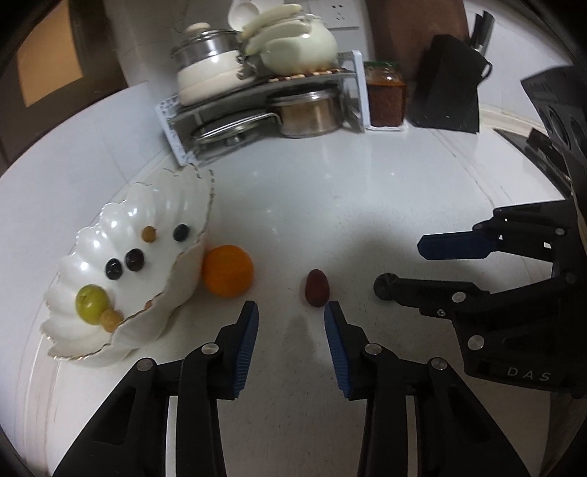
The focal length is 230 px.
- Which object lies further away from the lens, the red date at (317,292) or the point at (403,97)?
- The point at (403,97) is further.
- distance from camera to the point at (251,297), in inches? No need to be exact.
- Roughly 8in from the viewpoint.
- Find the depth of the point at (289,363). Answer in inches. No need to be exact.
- Estimated at 6in.
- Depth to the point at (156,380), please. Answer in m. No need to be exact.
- 0.06m.
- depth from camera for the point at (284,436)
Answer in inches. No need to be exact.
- I'd say 4in.
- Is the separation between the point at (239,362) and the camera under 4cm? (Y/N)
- N
